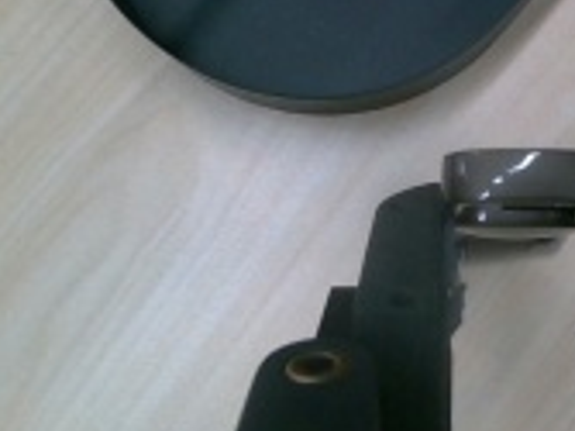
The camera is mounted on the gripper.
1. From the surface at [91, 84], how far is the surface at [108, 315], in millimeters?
approximately 75 millimeters
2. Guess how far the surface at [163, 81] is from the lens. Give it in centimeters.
approximately 25.6 centimeters
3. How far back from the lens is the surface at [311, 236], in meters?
approximately 0.246 meters
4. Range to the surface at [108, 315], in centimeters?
approximately 25.6 centimeters
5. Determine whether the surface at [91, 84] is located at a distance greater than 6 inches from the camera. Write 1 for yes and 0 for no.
1
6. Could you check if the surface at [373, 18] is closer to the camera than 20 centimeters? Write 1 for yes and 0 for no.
0
